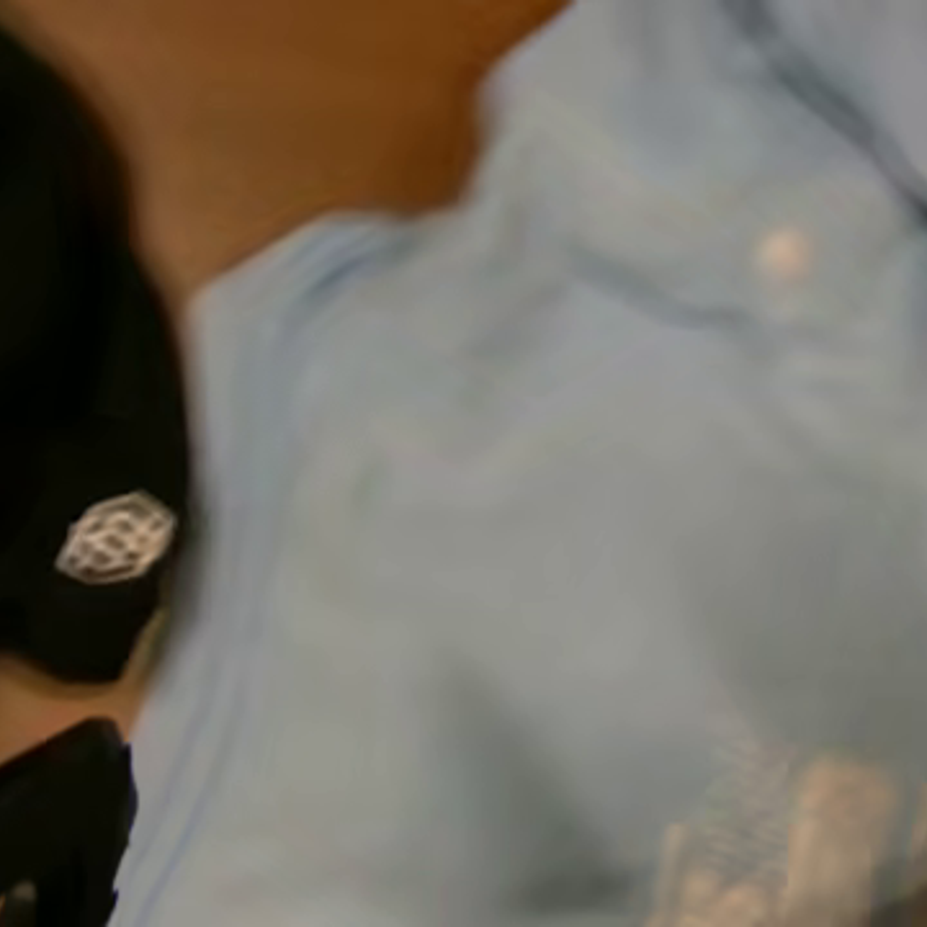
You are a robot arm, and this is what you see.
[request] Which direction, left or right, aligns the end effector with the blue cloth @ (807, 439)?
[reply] right
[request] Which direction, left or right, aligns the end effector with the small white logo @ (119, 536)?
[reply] left
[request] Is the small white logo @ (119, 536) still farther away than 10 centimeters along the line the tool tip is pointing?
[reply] no
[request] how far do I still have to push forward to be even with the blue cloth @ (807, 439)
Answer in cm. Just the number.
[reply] 13.2
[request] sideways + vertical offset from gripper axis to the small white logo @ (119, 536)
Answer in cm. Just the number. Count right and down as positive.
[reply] [-9.2, 2.2]
